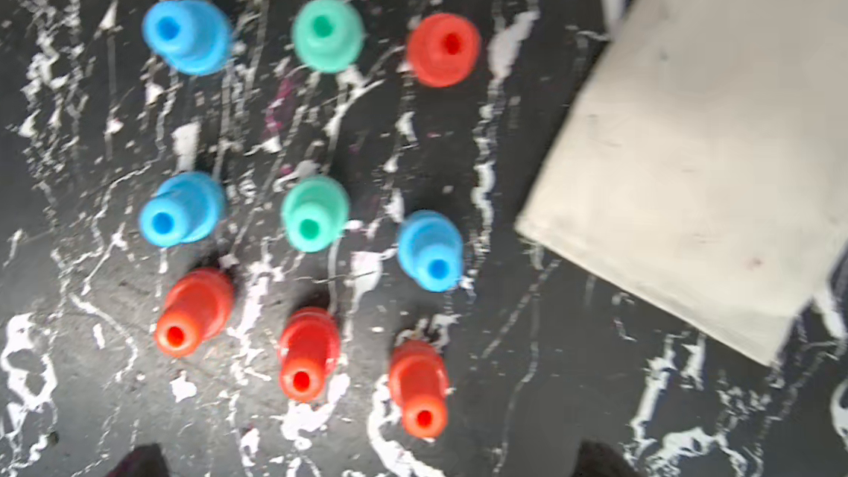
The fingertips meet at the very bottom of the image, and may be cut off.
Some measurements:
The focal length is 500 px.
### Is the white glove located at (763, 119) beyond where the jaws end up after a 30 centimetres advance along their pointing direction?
Nope.

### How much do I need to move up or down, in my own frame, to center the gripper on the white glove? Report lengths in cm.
Up: 1.8 centimetres.

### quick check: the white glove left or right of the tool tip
Right.

